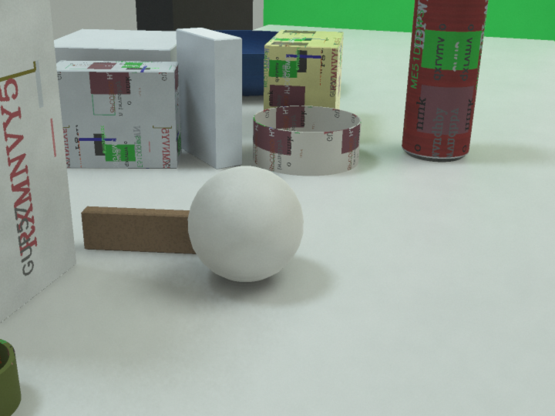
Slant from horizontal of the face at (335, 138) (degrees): 90 degrees
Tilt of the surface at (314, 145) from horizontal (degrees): 90 degrees
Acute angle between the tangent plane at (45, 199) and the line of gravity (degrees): 0 degrees
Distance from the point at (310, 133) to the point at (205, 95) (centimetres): 8.2cm
